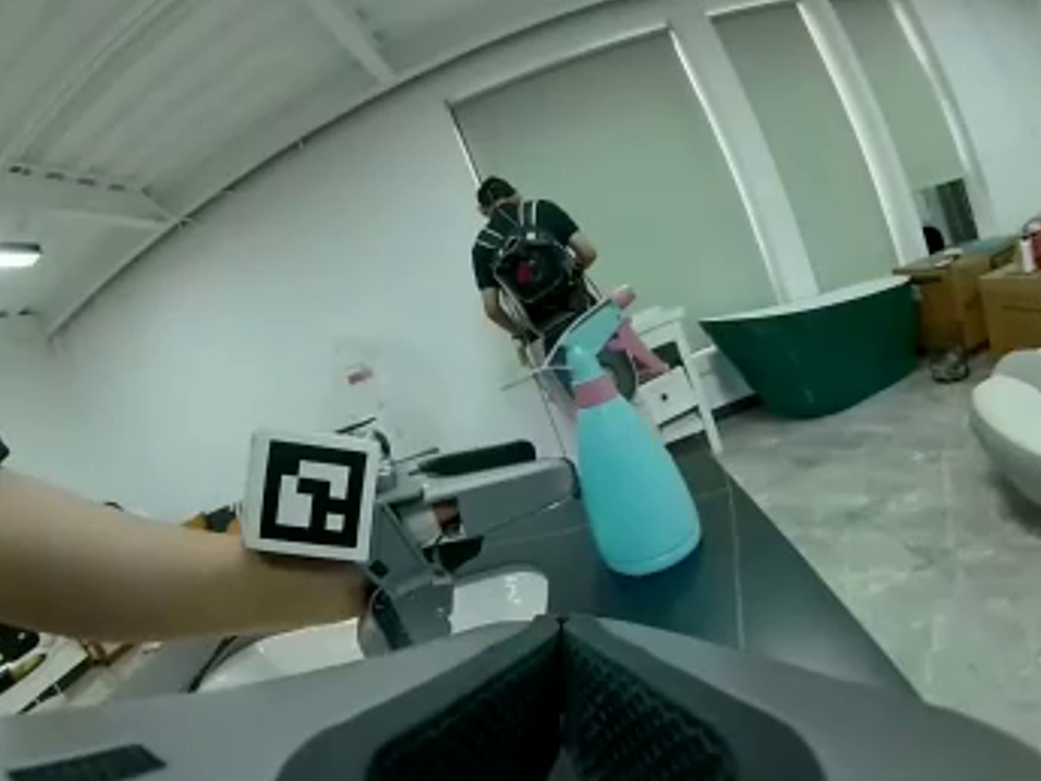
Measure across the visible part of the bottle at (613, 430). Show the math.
Real span ≈ 19.2 cm
Edges: (578, 326), (660, 570)
Apparent span = √((660 − 578)² + (570 − 326)²) = 257 px
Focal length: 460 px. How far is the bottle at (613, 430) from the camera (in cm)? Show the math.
Depth = focal length × real span ÷ apparent span = 460 × 19.2 ÷ 257 = 34.4 cm
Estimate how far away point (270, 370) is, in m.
2.877
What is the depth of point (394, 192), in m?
2.688
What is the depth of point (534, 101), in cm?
268.0
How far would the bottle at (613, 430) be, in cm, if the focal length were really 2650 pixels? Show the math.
Depth = focal length × real span ÷ apparent span = 2650 × 19.2 ÷ 257 = 198.0 cm
